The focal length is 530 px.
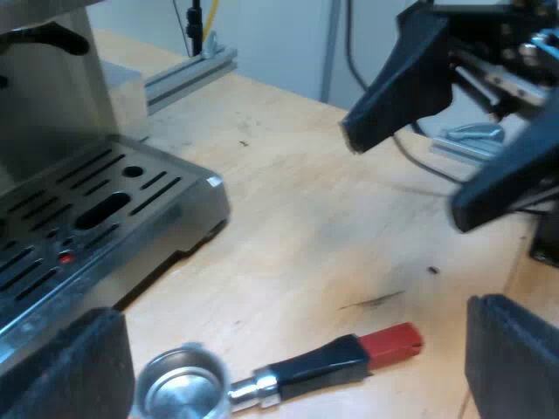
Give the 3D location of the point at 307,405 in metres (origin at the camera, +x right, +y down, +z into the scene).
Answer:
(0.015, 0.127, 0.369)

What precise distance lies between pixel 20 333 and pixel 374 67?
113.9 cm

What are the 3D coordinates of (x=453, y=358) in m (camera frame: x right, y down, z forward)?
(0.129, 0.105, 0.411)

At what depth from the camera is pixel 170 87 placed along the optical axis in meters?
0.690

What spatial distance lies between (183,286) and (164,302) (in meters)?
0.022

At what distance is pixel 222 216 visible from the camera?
49.1cm

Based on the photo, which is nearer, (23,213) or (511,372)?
(511,372)

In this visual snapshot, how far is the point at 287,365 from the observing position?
36.3 centimetres

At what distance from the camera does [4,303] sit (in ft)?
1.130

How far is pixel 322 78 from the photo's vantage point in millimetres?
1356

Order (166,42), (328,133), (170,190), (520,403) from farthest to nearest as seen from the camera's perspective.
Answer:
1. (166,42)
2. (328,133)
3. (170,190)
4. (520,403)

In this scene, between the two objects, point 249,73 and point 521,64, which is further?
point 249,73

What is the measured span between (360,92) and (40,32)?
1090 millimetres

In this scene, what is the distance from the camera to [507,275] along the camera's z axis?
19.30 inches

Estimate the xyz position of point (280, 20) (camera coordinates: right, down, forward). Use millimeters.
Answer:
(-14, -495, 1303)

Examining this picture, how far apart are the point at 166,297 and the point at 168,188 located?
0.308 feet

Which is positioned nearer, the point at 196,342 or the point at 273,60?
the point at 196,342

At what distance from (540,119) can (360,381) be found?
0.788 ft

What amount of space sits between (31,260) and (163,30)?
3.484 feet

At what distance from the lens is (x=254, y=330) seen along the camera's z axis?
1.364 feet

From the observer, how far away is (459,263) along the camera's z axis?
1.635ft

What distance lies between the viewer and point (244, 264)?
472mm

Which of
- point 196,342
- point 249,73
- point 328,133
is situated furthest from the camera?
point 249,73
